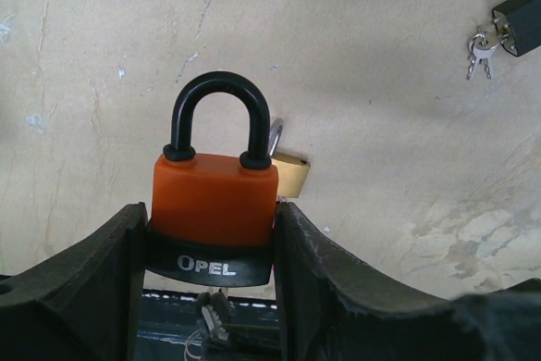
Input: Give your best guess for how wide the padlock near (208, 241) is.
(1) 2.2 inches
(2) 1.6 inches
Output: (2)
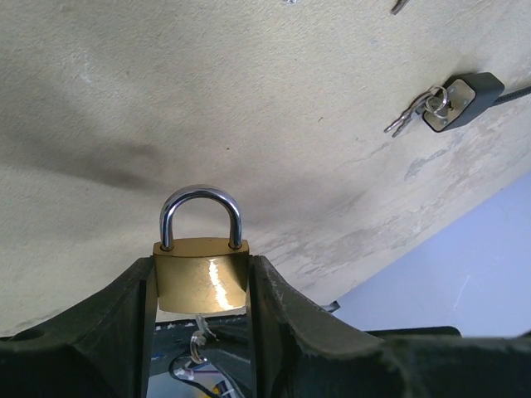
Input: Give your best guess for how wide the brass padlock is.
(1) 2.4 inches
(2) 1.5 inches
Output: (2)
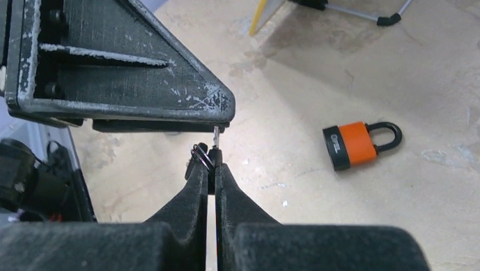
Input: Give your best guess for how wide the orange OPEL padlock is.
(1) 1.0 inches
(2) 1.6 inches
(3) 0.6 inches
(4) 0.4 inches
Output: (2)
